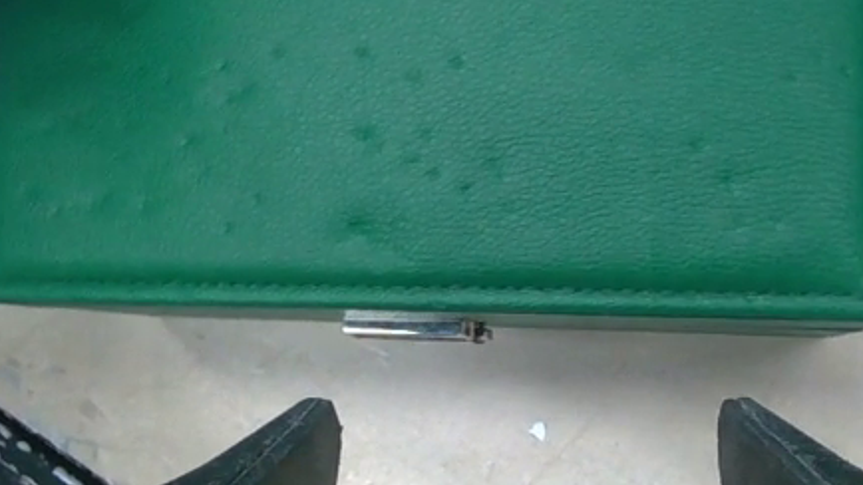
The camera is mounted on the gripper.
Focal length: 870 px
[request] Relative to the hand, does the green box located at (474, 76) fall on the left or right?
[reply] left
[request] Camera distance of the green box? No need to be exact.
[reply] ~20 centimetres
